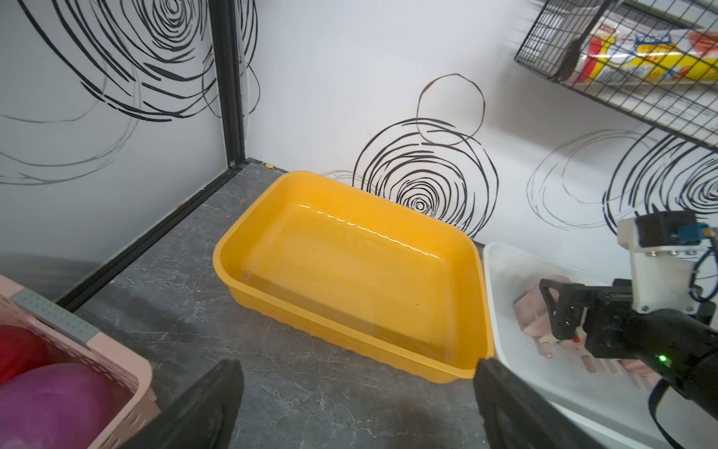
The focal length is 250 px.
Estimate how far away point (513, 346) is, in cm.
38.5
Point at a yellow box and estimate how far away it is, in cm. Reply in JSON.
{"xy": [357, 270], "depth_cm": 41.3}
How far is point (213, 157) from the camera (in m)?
0.533
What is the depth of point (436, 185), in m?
0.545
